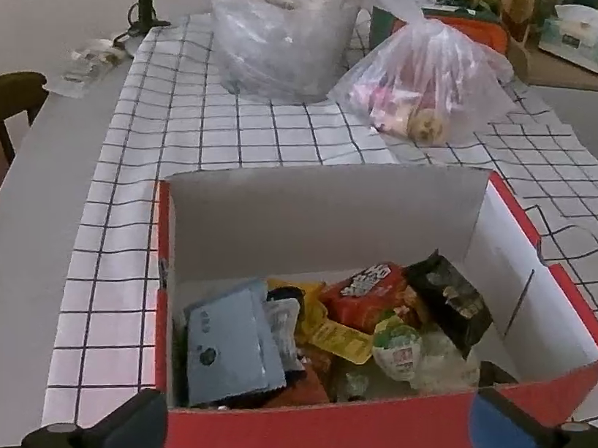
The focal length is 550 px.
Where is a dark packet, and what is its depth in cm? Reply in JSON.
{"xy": [457, 308], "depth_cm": 38.0}
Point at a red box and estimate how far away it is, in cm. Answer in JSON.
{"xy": [319, 222], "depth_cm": 46.5}
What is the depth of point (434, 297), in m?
0.387
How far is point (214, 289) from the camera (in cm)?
47.5
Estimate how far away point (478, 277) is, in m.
0.503
